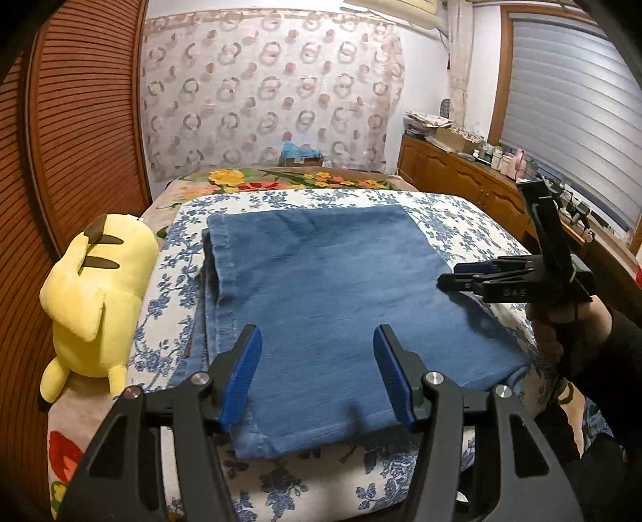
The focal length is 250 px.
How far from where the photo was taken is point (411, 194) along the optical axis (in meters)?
0.517

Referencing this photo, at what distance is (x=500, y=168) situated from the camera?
137.0cm

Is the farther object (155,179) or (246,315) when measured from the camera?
(155,179)

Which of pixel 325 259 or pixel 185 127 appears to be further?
pixel 185 127

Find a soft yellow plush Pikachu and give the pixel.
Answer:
[94, 296]

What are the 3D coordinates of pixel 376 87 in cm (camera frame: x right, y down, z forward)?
(49.7, -155.4, 168.8)

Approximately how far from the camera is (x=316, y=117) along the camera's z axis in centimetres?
182.6

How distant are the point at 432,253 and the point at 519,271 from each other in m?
0.111

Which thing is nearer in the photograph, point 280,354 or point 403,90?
point 280,354

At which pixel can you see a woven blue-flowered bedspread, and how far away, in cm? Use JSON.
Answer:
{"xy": [454, 225], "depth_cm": 43.0}

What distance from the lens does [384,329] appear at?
0.109m

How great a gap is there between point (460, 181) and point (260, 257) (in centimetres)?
178.4

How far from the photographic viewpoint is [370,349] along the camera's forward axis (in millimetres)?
173

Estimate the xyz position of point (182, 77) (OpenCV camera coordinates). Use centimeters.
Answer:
(-107.4, -148.5, 128.4)

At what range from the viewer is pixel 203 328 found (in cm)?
19.1

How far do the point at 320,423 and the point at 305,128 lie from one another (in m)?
2.157

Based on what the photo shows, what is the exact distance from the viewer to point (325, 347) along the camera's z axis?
6.77 inches

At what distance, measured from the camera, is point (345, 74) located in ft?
5.260

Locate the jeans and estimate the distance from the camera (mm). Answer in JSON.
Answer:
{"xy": [329, 293], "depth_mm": 214}

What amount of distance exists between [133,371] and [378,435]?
210mm
